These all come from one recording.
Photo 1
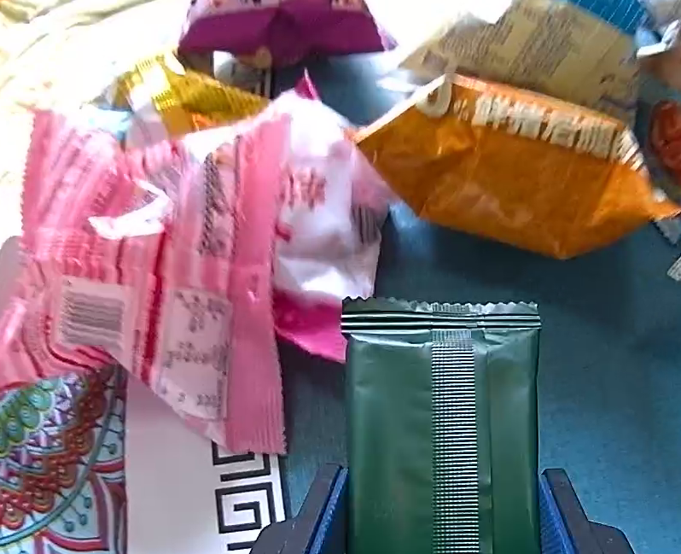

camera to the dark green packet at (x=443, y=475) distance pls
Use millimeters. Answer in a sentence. It's about 102 millimetres away.
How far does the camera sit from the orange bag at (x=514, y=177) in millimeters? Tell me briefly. Maybe 164 millimetres.
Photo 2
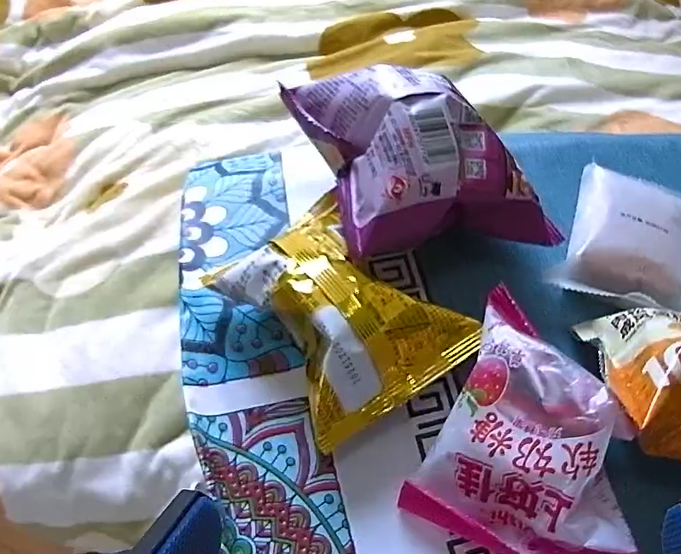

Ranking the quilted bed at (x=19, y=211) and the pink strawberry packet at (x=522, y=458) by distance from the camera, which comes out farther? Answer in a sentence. The quilted bed is farther.
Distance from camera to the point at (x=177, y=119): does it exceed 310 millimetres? yes
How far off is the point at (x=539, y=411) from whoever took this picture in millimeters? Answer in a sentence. It's about 178 millimetres away.
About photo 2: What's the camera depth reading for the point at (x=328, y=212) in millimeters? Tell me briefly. 247 millimetres from the camera.
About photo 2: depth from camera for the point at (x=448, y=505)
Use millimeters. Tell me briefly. Approximately 184 millimetres.
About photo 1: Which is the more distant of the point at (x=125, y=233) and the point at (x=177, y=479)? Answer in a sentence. The point at (x=177, y=479) is further.
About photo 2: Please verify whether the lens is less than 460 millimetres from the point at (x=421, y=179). yes
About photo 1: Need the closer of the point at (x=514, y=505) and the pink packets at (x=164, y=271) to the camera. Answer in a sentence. The closer one is the point at (x=514, y=505).
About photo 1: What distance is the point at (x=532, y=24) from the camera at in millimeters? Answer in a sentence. The depth is 169 millimetres.
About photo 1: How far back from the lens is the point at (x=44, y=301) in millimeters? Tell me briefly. Roughly 148 millimetres.
